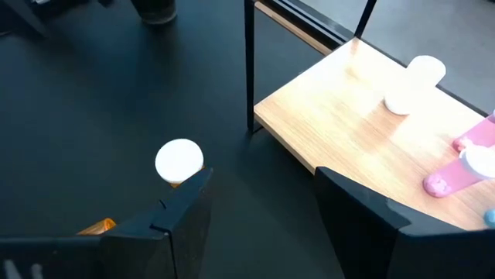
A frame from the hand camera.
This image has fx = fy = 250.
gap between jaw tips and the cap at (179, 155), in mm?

The distance from the fingertips to the cap at (179, 155) is 154 millimeters.

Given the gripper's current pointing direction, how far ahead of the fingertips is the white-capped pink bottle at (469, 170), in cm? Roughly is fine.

To be level with the white-capped pink bottle at (469, 170), the gripper must still advance 8 centimeters.

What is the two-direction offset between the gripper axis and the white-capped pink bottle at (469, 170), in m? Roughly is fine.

The in-plane displacement from the gripper axis to the white-capped pink bottle at (469, 170) amounts to 0.16 meters to the right and 0.04 meters down.

